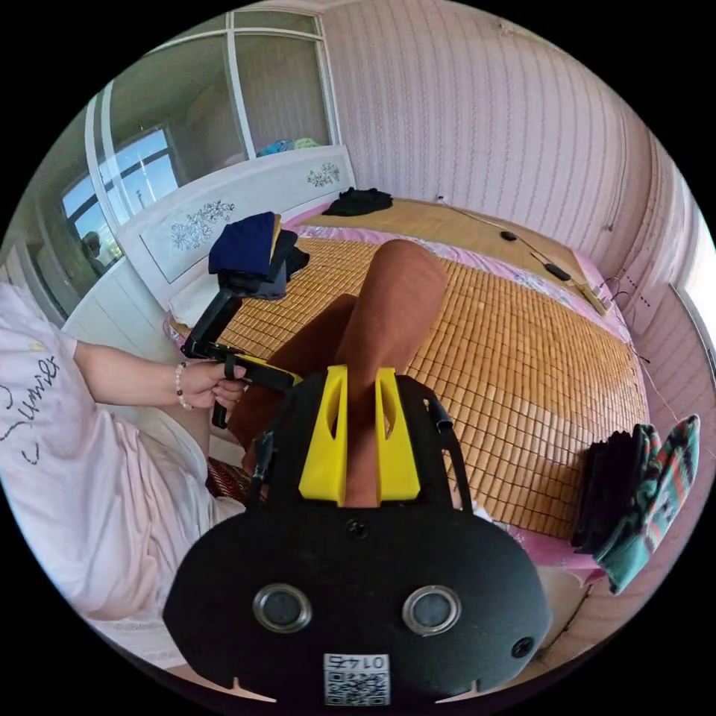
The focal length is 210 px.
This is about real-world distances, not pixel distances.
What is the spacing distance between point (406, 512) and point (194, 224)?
1485mm

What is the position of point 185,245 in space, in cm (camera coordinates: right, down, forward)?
(-98.4, -68.1, 83.3)

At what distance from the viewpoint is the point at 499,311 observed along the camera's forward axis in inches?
23.91

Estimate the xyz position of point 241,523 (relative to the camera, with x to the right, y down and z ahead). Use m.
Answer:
(-0.032, 0.044, 0.043)

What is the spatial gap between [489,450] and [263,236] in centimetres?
102.4

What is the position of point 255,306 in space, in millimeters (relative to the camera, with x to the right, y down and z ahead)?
(-397, -229, 740)

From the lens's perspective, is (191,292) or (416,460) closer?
(416,460)

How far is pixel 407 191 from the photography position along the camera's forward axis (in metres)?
1.506

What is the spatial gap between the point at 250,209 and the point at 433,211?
1.320m

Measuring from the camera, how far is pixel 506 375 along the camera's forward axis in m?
0.470

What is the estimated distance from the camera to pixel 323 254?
0.928 meters

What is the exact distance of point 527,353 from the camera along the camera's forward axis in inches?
19.61

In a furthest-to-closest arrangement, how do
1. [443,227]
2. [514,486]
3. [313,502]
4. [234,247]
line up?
1. [443,227]
2. [234,247]
3. [514,486]
4. [313,502]

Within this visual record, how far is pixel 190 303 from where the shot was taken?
0.725m

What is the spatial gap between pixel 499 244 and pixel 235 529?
144.0 centimetres

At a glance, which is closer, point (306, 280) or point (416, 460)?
point (416, 460)

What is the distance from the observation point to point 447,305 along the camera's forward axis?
2.094ft

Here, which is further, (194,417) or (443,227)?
(443,227)

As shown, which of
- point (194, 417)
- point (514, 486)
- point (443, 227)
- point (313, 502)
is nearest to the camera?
point (313, 502)

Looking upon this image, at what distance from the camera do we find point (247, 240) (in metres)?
0.682

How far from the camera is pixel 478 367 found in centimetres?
49.3

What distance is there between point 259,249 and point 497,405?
0.936 m

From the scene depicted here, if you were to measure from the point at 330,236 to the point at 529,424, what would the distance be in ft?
4.160
